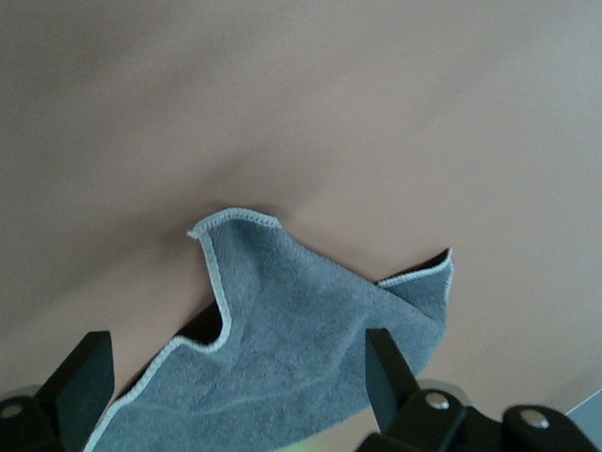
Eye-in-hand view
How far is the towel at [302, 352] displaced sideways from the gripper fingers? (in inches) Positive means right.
1.3
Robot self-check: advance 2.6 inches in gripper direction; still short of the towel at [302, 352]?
yes
